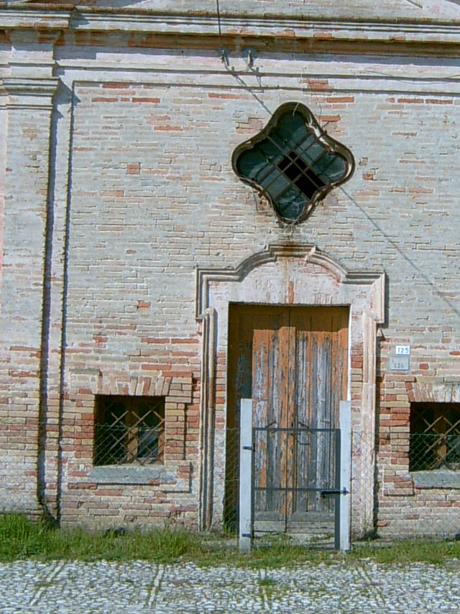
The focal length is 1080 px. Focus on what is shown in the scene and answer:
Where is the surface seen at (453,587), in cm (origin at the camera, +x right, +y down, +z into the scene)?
(193, 241, 945)

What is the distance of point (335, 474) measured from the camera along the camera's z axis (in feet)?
36.7

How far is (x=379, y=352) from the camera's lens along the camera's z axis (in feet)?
37.5

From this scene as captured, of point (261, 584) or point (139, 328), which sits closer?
point (261, 584)

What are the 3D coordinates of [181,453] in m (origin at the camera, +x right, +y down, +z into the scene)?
(-0.50, 1.51, 11.46)

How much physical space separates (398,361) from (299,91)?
10.1ft

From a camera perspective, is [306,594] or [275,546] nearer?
[306,594]

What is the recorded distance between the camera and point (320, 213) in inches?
454

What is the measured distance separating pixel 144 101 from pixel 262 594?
526 centimetres

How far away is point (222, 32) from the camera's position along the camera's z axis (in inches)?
451

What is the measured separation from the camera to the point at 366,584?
31.2 feet

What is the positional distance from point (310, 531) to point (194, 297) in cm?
272

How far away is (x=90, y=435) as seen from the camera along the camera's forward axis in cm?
1150

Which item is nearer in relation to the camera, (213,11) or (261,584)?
(261,584)

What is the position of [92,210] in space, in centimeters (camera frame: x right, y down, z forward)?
(-145, -102, 1148)

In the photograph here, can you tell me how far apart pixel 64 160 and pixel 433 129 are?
3.97 meters

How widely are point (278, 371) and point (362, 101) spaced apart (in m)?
3.05

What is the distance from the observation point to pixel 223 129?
1153cm

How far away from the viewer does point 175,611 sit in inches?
343

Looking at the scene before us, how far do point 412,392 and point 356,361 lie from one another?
0.67 metres

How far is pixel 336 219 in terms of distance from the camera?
11.5 m
